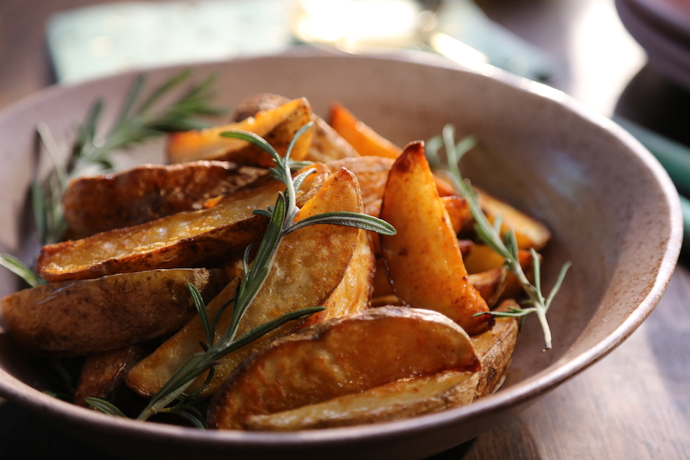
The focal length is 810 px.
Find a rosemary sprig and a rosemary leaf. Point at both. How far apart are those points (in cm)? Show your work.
Rosemary sprig: pixel (255, 275), depth ≈ 22.3 cm
Rosemary leaf: pixel (104, 406), depth ≈ 22.6 cm
Difference in the image plane ≈ 5.6 cm
Depth difference = 22.6 - 22.3 = 0.3 cm
Straight-line distance = √(difference in the image plane² + depth difference²) = √(5.6² + 0.3²) = 5.6 cm
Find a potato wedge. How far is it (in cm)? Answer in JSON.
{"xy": [167, 237], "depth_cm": 25.0}
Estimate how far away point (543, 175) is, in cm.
33.5
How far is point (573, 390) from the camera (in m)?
0.28
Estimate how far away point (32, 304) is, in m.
0.25
